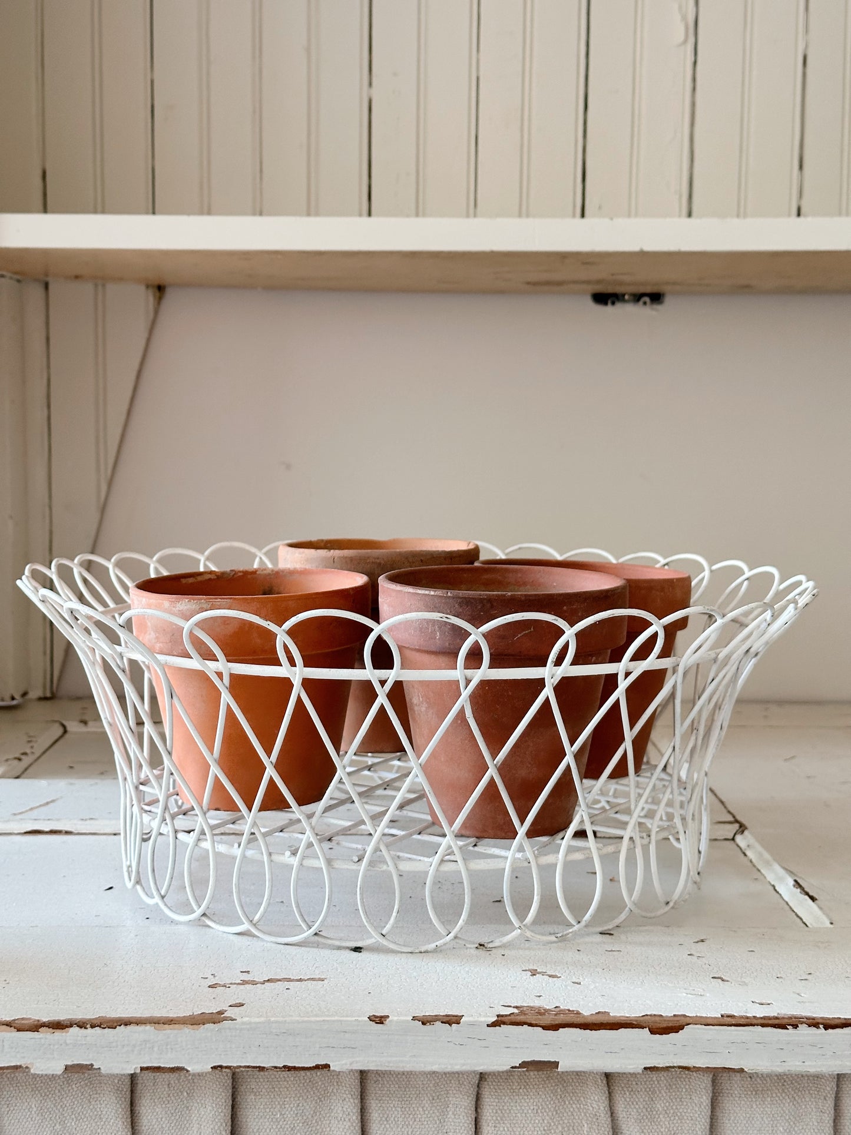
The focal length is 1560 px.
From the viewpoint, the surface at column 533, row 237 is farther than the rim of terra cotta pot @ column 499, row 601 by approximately twenty-four centimetres.
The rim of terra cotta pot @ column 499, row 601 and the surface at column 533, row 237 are thirty-two centimetres apart.
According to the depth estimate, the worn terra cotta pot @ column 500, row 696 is sixty-eight centimetres from the camera.
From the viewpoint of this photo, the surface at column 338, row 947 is sixty-nine centimetres away.
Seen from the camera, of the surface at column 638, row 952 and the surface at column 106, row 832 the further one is the surface at column 106, row 832.
